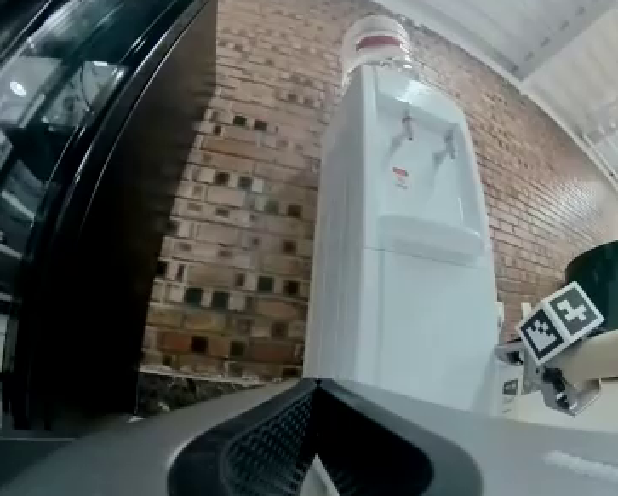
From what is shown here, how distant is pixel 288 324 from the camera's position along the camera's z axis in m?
0.685

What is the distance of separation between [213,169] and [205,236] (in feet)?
0.706

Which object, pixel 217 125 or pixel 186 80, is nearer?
pixel 186 80

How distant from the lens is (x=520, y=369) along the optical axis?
43.7 cm

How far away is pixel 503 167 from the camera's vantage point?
123.2 centimetres

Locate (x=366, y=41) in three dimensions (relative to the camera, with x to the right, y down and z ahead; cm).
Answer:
(17.1, -62.9, 65.5)

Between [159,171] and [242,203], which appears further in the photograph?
[242,203]

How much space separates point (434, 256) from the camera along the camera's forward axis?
0.389m

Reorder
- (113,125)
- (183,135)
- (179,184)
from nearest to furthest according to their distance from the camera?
(113,125) → (183,135) → (179,184)

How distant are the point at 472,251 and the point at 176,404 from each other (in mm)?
742

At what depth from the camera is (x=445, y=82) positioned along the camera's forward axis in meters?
1.304

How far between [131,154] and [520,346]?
746 millimetres

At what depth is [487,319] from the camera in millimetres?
395

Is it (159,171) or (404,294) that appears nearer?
(404,294)

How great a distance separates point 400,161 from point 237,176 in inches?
19.49

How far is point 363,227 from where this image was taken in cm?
37.4

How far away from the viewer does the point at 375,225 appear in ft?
1.239

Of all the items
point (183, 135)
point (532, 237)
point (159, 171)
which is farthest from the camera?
point (532, 237)

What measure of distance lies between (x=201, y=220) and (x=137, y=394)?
1.606 ft

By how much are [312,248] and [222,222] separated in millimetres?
274

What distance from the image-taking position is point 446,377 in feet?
1.123

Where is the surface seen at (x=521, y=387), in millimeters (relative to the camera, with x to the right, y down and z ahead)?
(482, 312, 430)

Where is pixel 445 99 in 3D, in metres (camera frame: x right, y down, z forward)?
(0.328, -0.364, 0.535)
